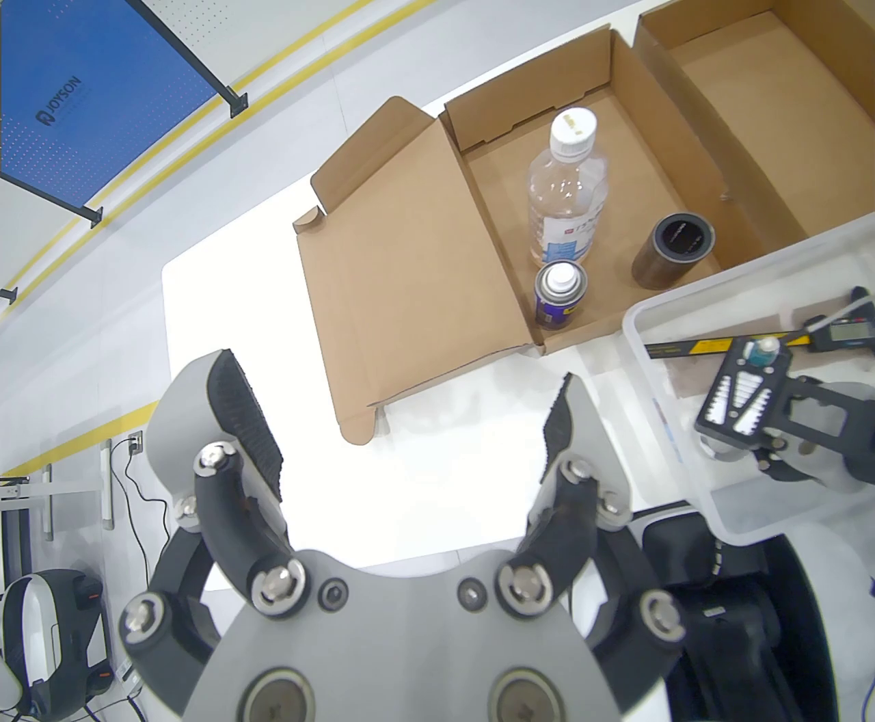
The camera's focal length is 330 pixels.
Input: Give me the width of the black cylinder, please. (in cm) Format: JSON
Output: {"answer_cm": 5.0}
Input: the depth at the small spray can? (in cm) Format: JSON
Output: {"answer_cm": 28.4}
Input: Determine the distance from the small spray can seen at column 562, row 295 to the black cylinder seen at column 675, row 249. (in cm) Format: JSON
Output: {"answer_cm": 13.6}
